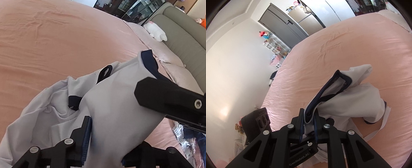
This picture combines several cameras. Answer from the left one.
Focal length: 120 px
Camera distance of the grey headboard at pixel [188, 44]?
About 89.7 centimeters.
does the white plush toy at pixel [155, 31] sit closer to the lens than the pink bed at pixel [10, 50] does
(Y/N)
N.
Is it the spot at pixel [145, 12] or the spot at pixel [186, 141] that's closer to the camera?
The spot at pixel [186, 141].
